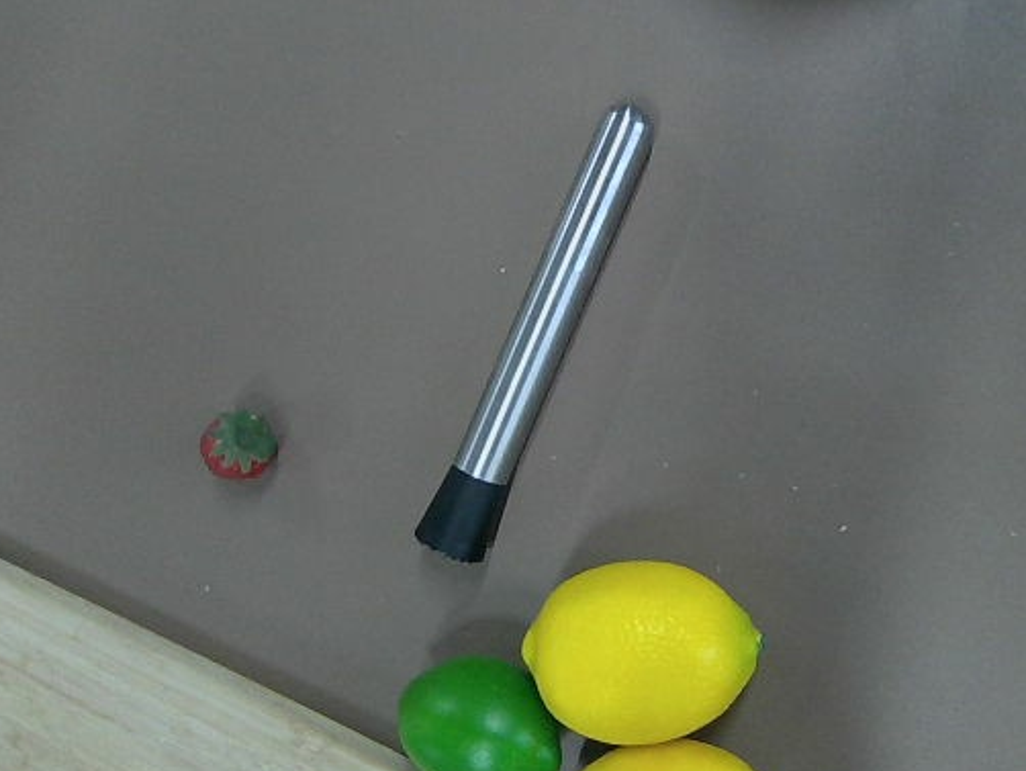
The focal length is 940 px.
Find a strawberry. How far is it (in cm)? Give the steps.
Position in the image: (238, 442)
Endpoints: (239, 412), (239, 477)
Apparent size = 477 − 412 = 65 px
Real size ≈ 3.0 cm
Depth = focal length × real size ÷ apparent size = 940 × 3.0 ÷ 65 = 43.4 cm
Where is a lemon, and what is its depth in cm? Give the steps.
Position in the image: (636, 651)
Endpoints: (566, 723), (711, 578)
Apparent size = √((711 − 566)² + (723 − 578)²) = 205 px
Real size ≈ 7.5 cm
Depth = focal length × real size ÷ apparent size = 940 × 7.5 ÷ 205 = 34.4 cm
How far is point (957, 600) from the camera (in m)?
0.37
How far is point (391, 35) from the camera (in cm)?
45.4
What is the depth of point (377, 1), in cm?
45.8
